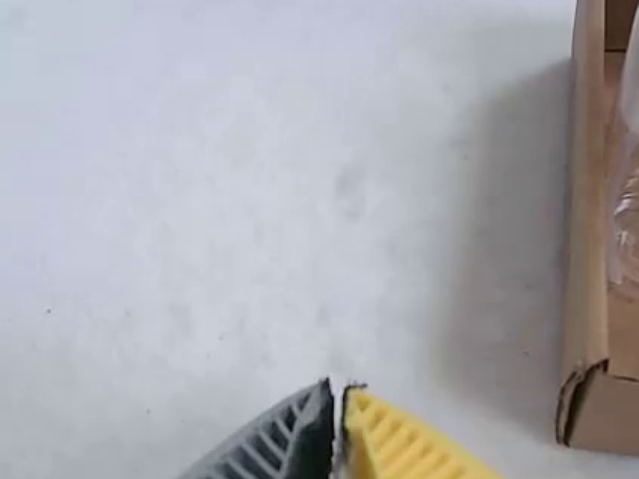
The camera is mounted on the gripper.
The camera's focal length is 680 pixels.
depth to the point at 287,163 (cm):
24.5
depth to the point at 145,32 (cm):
30.1
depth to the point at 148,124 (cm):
27.0
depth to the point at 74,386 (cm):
21.5
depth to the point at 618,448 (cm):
16.5
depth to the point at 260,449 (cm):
11.6
